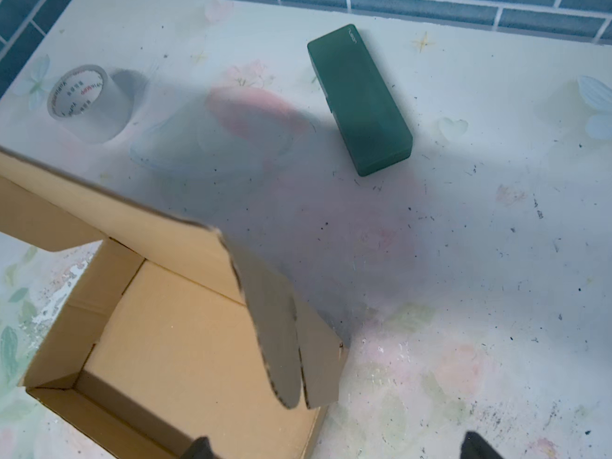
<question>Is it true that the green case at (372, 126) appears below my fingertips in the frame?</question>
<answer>No</answer>
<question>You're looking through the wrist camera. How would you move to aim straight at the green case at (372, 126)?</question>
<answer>0.053 m to the right, 0.063 m up</answer>
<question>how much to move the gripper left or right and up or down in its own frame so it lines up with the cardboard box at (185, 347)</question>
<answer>0.158 m to the left, 0.140 m down</answer>
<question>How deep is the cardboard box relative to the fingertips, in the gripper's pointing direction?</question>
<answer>About 0.215 m</answer>
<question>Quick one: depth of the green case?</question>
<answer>About 0.369 m</answer>
